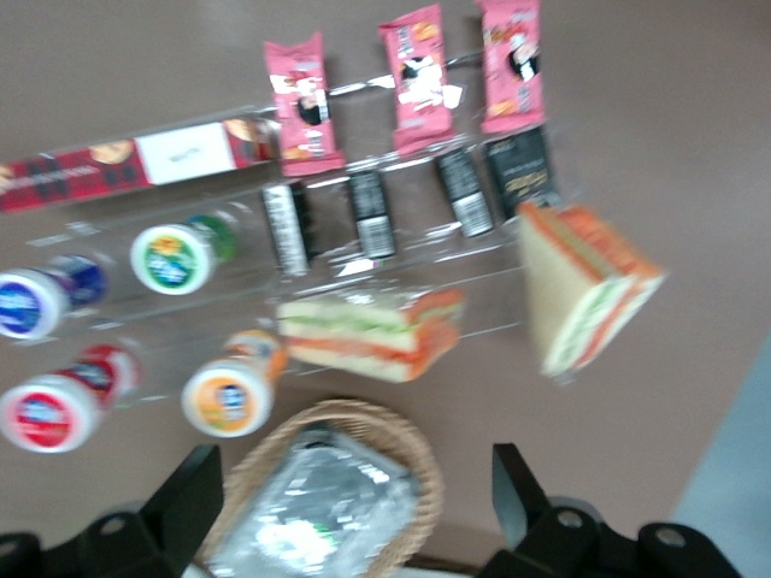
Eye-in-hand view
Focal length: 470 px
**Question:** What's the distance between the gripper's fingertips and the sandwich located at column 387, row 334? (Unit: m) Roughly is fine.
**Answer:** 0.14 metres

